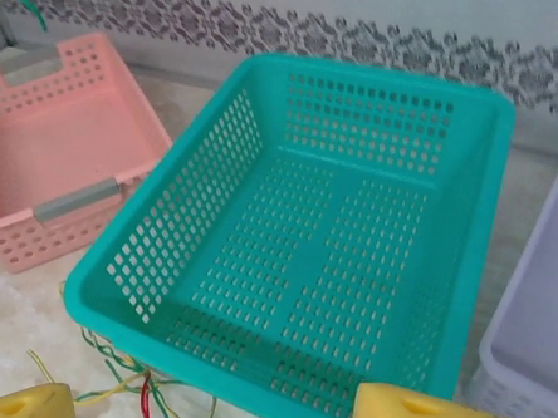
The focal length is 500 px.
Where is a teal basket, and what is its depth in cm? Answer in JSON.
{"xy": [293, 260], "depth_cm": 47.3}
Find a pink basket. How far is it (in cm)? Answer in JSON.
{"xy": [58, 134], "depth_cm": 64.7}
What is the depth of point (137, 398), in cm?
40.6
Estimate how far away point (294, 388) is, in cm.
39.3
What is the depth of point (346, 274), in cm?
45.7
